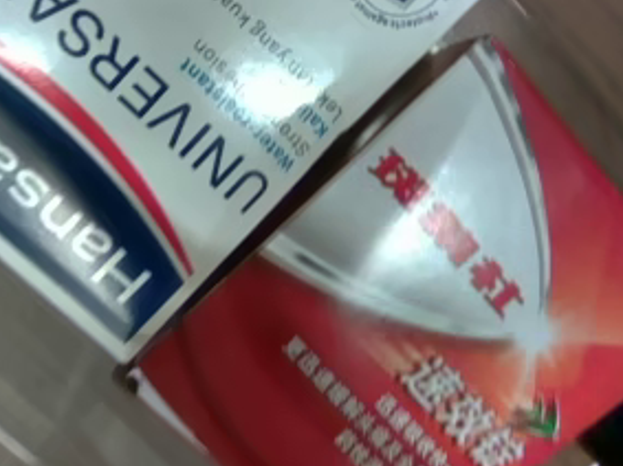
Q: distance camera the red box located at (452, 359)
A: 5.4 inches
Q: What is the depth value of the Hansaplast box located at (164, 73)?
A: 4.6 inches
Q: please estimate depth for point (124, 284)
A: 4.9 inches
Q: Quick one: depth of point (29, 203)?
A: 4.6 inches
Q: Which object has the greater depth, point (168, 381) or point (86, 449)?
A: point (86, 449)
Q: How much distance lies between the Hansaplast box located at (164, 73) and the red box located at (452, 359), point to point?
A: 2.9 inches
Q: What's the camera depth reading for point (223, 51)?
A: 4.6 inches
